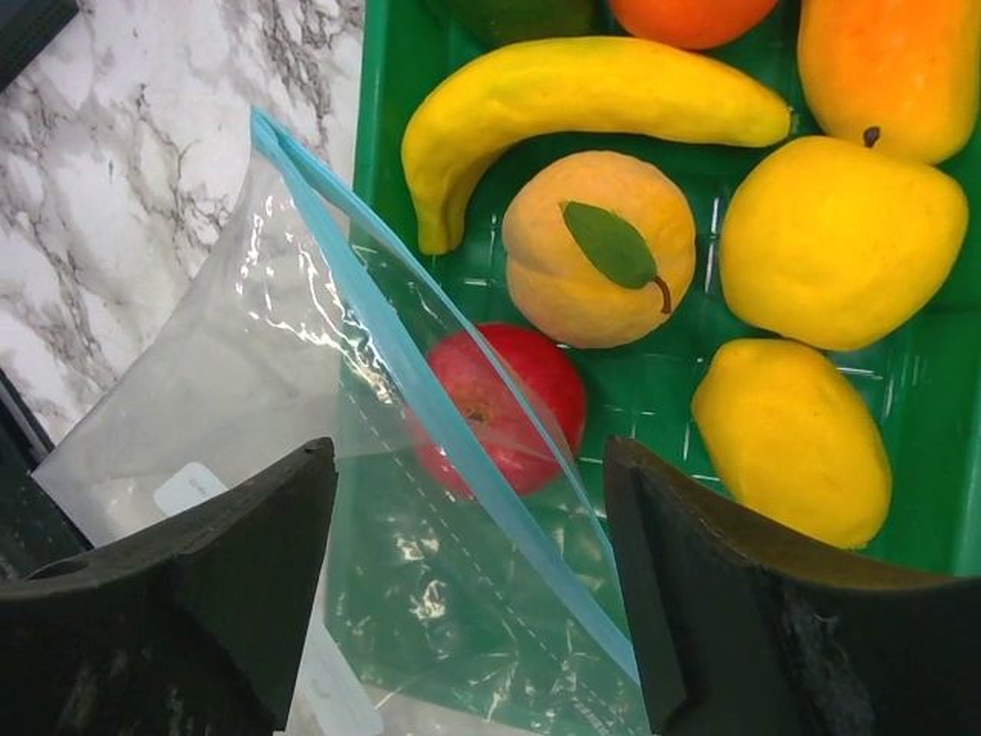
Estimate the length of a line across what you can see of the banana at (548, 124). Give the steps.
Actual span ≈ 13.2 cm
Endpoints: (404, 173), (727, 65)
Apparent span = √((727 - 404)² + (173 - 65)²) = 341 px
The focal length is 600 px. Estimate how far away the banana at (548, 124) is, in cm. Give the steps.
Depth = focal length · actual span / apparent span = 600 · 13.2 / 341 = 23.2 cm
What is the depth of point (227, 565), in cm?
8.8
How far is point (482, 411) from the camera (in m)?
0.24
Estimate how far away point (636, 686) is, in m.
0.20
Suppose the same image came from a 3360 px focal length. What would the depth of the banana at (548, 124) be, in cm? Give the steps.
Depth = focal length · actual span / apparent span = 3360 · 13.2 / 341 = 130.1 cm
